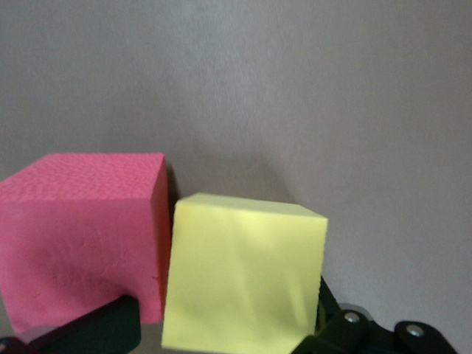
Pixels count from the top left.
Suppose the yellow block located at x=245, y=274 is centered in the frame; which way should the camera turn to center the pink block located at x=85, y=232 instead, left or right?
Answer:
Left.
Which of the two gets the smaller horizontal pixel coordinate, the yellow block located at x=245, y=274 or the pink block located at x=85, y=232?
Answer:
The pink block.
